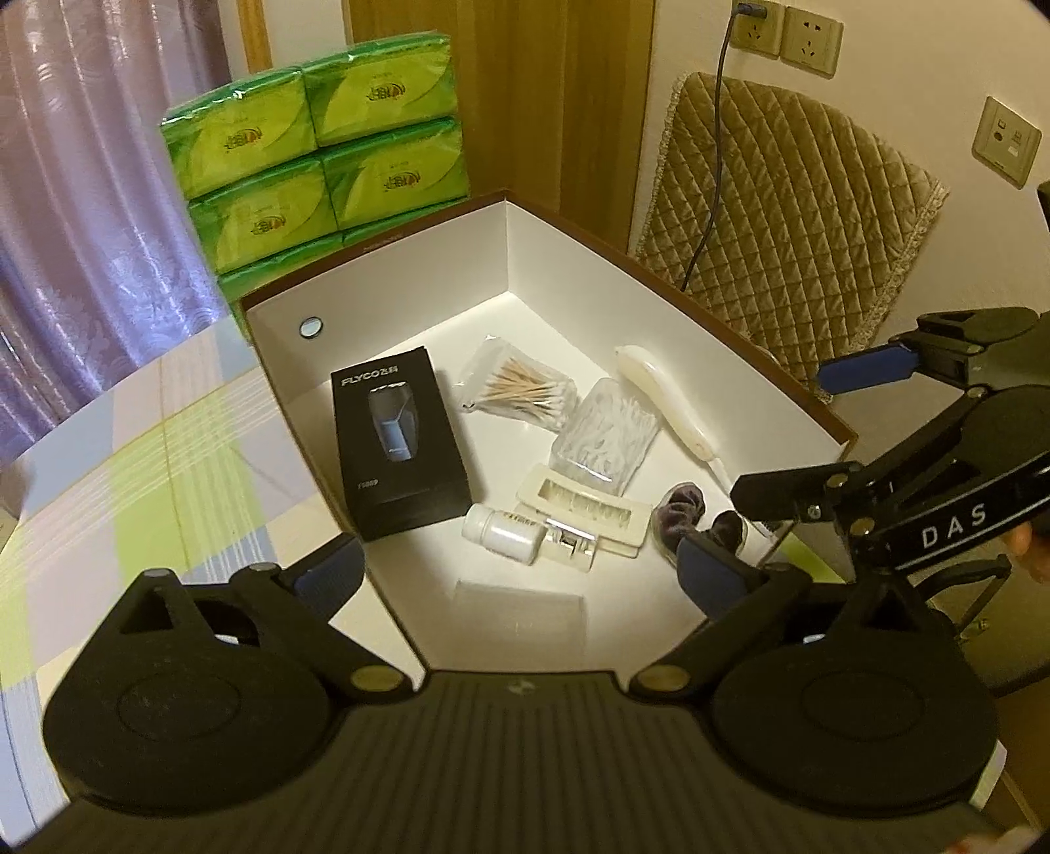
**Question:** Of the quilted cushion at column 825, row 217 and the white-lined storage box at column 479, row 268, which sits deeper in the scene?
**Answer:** The quilted cushion.

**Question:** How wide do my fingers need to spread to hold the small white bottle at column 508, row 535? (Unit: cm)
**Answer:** 2.7 centimetres.

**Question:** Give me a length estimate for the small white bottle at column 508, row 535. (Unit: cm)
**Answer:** 5.1 centimetres.

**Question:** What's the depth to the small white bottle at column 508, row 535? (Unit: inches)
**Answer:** 11.9 inches.

